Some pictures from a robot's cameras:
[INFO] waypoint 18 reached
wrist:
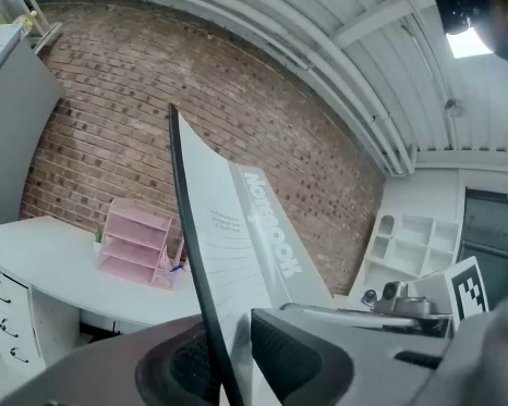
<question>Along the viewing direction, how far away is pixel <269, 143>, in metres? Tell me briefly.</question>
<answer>Pixel <269, 143> has a depth from the camera of 1.203 m.</answer>
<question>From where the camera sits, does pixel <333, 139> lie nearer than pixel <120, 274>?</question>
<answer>no</answer>
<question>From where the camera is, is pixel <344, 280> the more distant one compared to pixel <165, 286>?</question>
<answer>yes</answer>
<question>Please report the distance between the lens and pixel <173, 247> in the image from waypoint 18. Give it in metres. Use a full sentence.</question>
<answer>Looking through the camera, pixel <173, 247> in the image from waypoint 18 is about 0.908 m away.</answer>
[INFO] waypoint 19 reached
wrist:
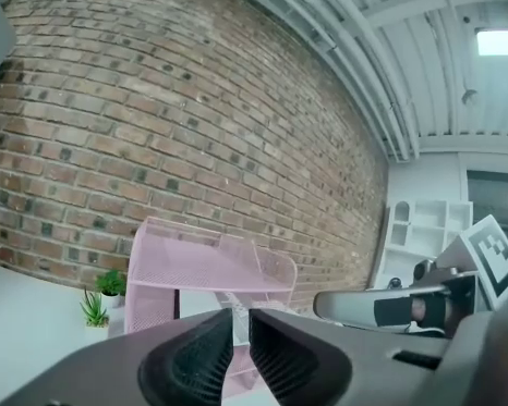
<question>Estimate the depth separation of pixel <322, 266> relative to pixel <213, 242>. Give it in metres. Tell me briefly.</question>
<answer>Relative to pixel <213, 242>, pixel <322, 266> is further back by 0.454 m.</answer>
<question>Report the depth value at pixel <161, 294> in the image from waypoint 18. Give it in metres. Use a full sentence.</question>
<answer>The distance between the camera and pixel <161, 294> in the image from waypoint 18 comes out to 0.497 m.</answer>
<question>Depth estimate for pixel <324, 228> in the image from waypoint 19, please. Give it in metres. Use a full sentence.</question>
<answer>Pixel <324, 228> in the image from waypoint 19 appears at a camera distance of 1.024 m.</answer>
